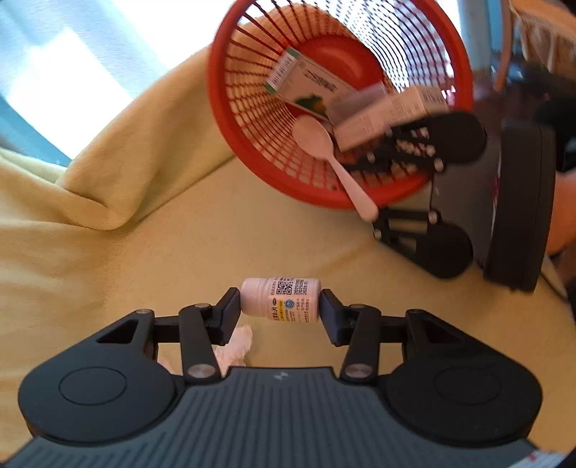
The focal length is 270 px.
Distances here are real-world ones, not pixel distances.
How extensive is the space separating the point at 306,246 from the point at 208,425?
0.24 meters

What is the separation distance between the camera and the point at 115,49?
309 mm

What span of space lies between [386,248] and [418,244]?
0.167 ft

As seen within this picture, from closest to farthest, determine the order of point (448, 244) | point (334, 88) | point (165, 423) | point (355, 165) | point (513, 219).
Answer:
point (165, 423) → point (513, 219) → point (448, 244) → point (355, 165) → point (334, 88)

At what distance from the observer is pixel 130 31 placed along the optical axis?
0.32 metres

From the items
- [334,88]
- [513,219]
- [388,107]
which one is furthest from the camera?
[334,88]

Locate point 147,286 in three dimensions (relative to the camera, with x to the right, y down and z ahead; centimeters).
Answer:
(-19.2, 8.4, 34.8)

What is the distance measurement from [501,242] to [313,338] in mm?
174

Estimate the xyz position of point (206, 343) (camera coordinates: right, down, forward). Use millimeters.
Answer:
(-23, 35, 74)

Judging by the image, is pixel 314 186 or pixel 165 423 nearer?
pixel 165 423

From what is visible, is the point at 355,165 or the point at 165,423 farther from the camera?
the point at 355,165

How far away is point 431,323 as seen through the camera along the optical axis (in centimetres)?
8.1

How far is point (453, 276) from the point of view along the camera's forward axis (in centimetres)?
16.5

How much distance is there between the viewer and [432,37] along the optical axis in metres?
0.15

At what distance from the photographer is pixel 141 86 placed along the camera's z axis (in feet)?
1.23

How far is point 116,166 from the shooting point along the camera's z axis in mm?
360

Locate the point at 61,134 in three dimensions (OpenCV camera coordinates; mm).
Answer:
(-433, -184, 376)

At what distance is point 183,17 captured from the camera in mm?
390

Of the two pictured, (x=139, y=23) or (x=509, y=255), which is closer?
(x=509, y=255)

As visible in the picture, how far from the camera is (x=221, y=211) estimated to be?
1.186 ft

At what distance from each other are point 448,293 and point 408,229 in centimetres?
6.8

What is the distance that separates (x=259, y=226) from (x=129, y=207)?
25.3 centimetres

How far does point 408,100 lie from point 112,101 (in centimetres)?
46.8
